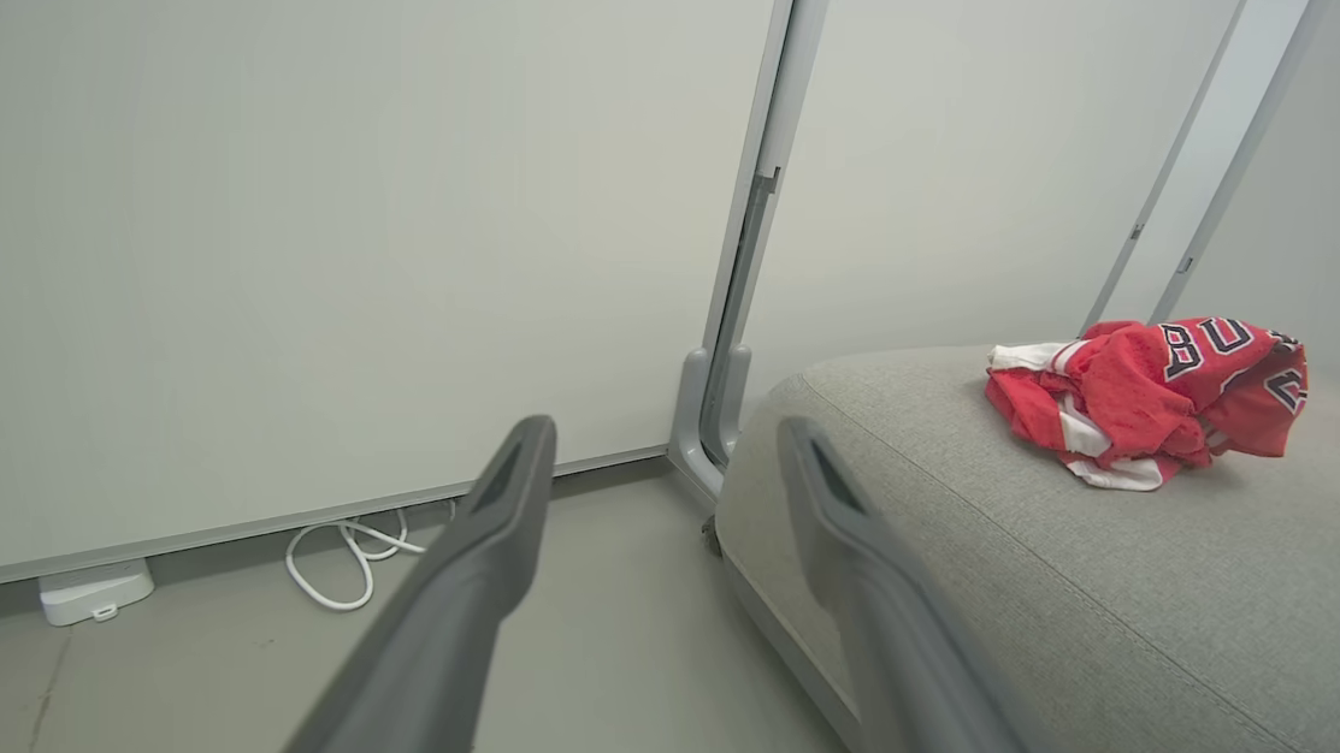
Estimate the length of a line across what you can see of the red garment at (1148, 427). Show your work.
Actual span ≈ 12.3 cm
Edges: (1144, 325), (1151, 487)
Span in the image = √((1151 − 1144)² + (487 − 325)²) = 162 px
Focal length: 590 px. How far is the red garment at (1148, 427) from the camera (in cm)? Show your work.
Distance from the camera = focal length × actual span / span in the image = 590 × 12.3 / 162 = 44.8 cm
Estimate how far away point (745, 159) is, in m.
0.74
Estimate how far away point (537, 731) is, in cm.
56.4
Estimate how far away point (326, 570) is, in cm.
68.3
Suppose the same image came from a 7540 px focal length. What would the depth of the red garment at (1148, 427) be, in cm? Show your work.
Distance from the camera = focal length × actual span / span in the image = 7540 × 12.3 / 162 = 572.5 cm
